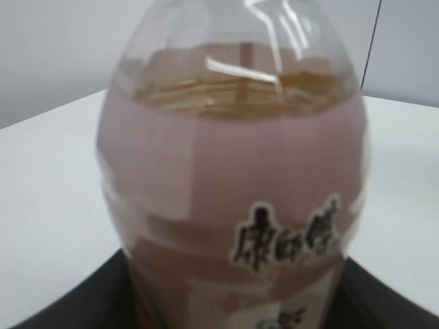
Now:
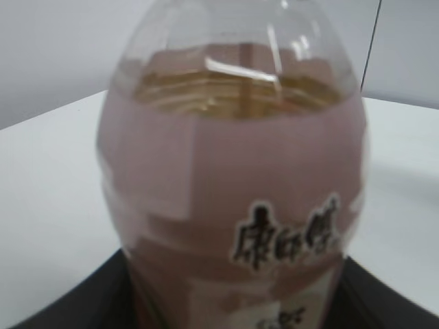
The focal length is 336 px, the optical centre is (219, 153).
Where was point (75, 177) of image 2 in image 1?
[74, 177]
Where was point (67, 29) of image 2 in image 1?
[66, 28]
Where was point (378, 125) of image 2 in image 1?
[378, 124]
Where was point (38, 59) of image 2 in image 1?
[37, 58]
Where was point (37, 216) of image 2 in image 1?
[36, 216]
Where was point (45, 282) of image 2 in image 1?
[45, 283]
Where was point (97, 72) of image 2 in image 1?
[96, 72]
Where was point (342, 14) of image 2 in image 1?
[342, 14]
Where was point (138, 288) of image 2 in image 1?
on the gripper
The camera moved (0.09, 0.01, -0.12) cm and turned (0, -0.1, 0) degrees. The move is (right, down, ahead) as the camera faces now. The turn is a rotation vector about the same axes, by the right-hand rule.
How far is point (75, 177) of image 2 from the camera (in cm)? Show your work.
Match in image 1: (74, 177)
Lens distortion: small
Without the rotation = (74, 177) rotated by (0, 0.1, 0) degrees = (75, 177)
Disparity in x = 75 − 75 = 0 px, too small to triangulate
Estimated depth ≈ 31.4 cm
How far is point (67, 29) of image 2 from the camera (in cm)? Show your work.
Match in image 1: (66, 28)
Lens distortion: small
Without the rotation = (66, 28) rotated by (0, 0.1, 0) degrees = (67, 28)
Disparity in y = 28 − 29 = -1 px, too small to triangulate
Estimated depth ≈ 53.5 cm
